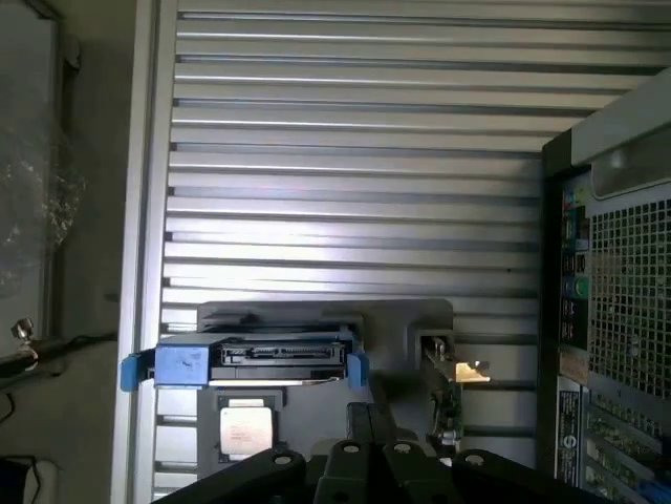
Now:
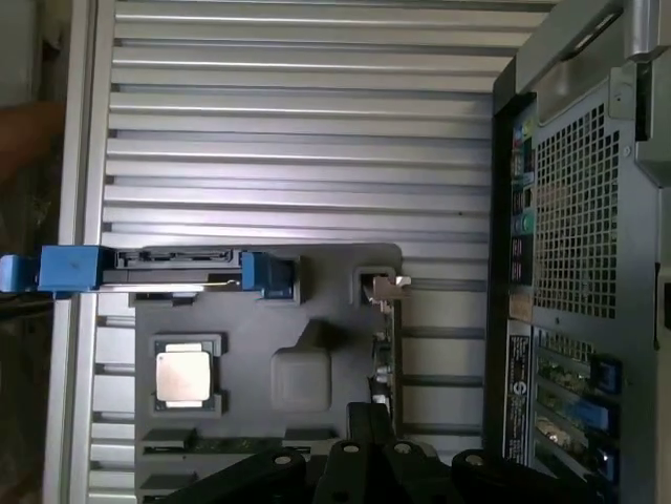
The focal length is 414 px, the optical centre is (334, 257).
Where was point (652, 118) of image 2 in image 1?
out of view
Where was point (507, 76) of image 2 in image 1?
[561, 146]
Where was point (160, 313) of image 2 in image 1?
hidden
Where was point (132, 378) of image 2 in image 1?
[194, 429]
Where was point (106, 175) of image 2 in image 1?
[165, 232]
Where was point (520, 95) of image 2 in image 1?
[575, 166]
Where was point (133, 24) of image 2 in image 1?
[191, 85]
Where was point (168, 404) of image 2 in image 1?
[231, 457]
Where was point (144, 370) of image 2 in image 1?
[207, 423]
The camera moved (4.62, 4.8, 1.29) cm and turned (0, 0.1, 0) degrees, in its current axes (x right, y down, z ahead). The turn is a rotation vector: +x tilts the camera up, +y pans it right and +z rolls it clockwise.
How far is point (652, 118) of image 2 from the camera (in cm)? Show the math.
In image 1: out of view, so can't triangulate
Depth by eye ≈ 18.8 cm
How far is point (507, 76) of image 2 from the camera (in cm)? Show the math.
In image 1: (561, 146)
Lens distortion: small
Without the rotation = (561, 146) rotated by (0, -0.1, 0) degrees = (560, 146)
Parallax in y = 146 − 76 = 70 px
Pixels from centre = 146 − 257 = -111 px
Depth = (focal length × move down − pixels from centre × move ahead) ÷ parallax = (414 × 4.8 − (-111) × 1.29) ÷ 70 = (1987.2 − (-143.19)) ÷ 70 = 2130.39 ÷ 70 = 30.4 cm
